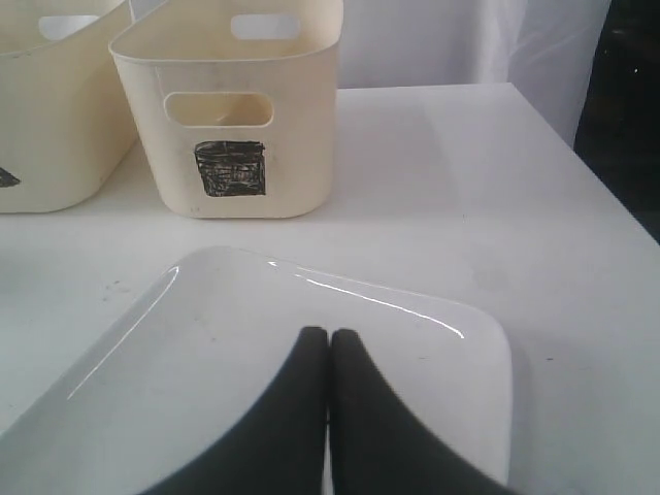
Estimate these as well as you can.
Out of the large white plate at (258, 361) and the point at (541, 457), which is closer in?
The point at (541, 457) is the nearer one.
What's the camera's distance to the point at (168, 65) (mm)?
About 365 millimeters from the camera.
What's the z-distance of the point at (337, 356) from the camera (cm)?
Roughly 10 centimeters.
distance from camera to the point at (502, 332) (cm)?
Estimated at 32 centimeters.
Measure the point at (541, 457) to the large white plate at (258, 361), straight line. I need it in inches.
roughly 7 inches
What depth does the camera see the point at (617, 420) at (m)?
Around 0.28 meters.
